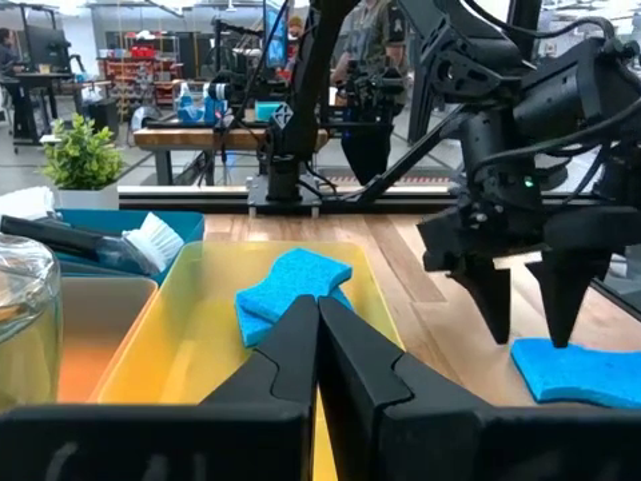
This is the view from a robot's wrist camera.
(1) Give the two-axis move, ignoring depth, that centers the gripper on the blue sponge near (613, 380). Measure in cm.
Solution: right: 25.9, down: 16.8
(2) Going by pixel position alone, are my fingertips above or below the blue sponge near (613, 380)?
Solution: above
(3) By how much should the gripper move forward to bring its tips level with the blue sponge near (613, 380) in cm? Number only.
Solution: 19.4
